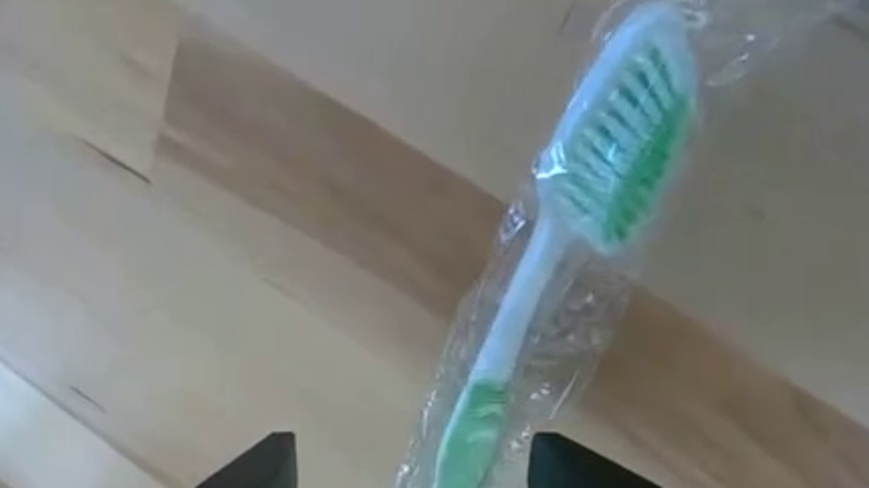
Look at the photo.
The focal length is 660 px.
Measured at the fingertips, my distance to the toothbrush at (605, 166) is 5.3cm.
